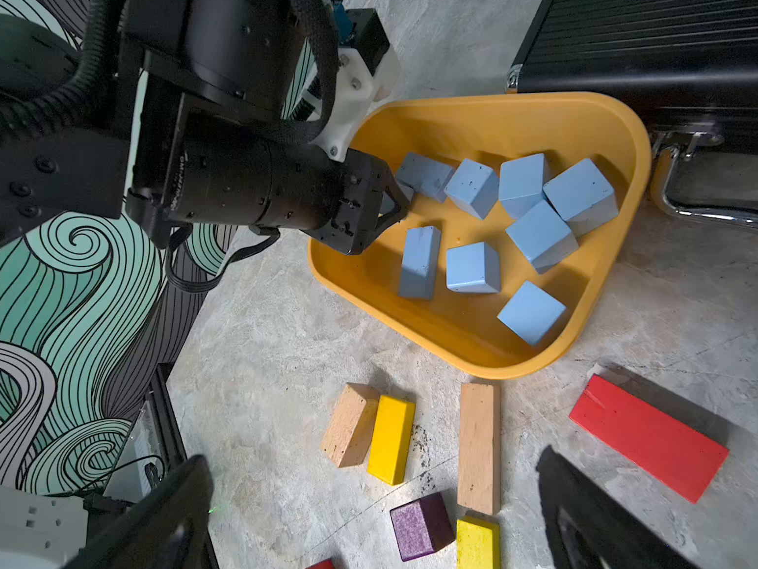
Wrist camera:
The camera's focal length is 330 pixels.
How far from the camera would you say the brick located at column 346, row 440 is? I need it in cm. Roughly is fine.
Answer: 28
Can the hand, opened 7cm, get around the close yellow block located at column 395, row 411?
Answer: Yep
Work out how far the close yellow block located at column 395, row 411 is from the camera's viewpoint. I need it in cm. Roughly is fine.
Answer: 27
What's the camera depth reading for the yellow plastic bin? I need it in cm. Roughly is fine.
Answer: 25
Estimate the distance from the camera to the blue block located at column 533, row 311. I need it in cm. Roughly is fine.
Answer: 21
